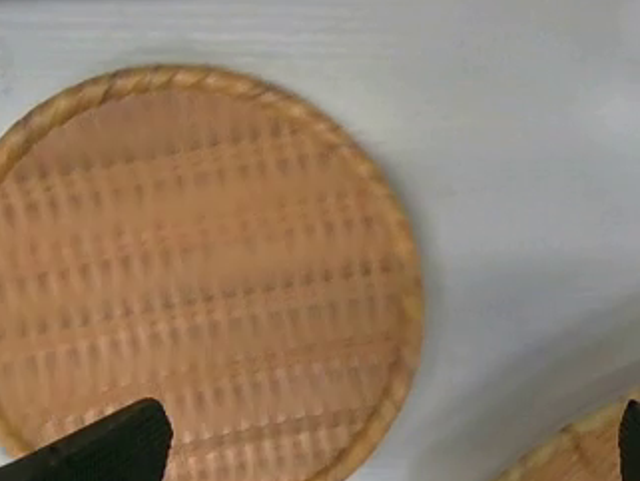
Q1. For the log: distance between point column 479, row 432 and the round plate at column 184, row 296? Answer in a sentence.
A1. The distance separating point column 479, row 432 and the round plate at column 184, row 296 is roughly 13.1 centimetres.

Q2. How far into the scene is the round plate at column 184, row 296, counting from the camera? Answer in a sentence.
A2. The distance from the camera to the round plate at column 184, row 296 is 30.5 centimetres.

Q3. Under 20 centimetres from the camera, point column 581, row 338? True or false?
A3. false

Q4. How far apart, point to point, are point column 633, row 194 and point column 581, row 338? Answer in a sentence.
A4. A straight line from point column 633, row 194 to point column 581, row 338 would be 6.2 centimetres long.

